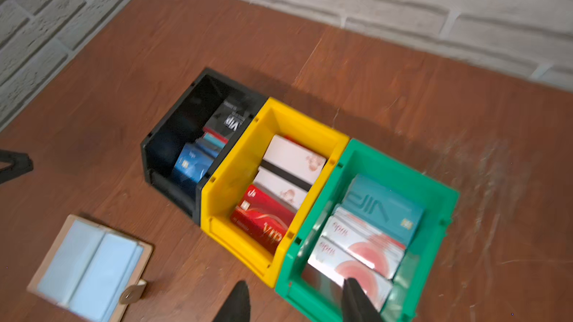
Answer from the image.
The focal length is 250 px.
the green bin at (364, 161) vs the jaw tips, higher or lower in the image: Higher.
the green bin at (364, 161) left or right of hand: Right.
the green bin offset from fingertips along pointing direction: 193 mm.
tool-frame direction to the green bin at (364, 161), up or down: Down.
